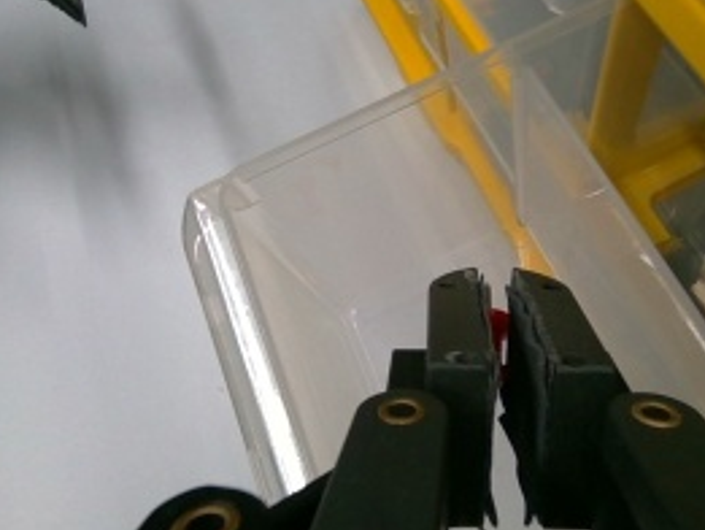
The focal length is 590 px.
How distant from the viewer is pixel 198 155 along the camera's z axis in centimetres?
39.1

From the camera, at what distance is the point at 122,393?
33.4 centimetres

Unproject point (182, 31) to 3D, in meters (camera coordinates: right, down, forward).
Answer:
(-0.119, -0.168, 0.443)

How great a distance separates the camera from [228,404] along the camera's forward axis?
31.6 cm

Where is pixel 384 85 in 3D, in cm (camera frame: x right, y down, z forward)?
(2.2, -11.6, 38.1)

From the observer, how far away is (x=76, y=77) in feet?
1.46

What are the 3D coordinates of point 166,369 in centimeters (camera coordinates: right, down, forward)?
(-9.9, 5.6, 33.4)

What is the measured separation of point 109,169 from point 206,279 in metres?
0.32

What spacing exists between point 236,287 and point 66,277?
0.30 metres

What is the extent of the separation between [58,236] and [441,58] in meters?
0.26

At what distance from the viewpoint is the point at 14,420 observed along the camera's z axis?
1.124ft

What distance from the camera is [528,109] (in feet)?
0.42

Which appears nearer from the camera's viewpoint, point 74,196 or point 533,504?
point 533,504

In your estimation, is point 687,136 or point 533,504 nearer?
point 533,504

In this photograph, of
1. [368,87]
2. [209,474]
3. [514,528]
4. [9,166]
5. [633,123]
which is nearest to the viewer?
[633,123]

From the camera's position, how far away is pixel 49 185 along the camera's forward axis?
0.41m

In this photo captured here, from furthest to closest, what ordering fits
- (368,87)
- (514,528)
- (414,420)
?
1. (368,87)
2. (514,528)
3. (414,420)

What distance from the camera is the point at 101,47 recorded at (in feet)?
1.49

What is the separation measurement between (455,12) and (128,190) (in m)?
0.25

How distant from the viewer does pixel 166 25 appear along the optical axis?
449mm

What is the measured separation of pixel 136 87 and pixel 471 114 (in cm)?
35.5

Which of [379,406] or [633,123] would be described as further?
[633,123]

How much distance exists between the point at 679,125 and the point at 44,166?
389mm
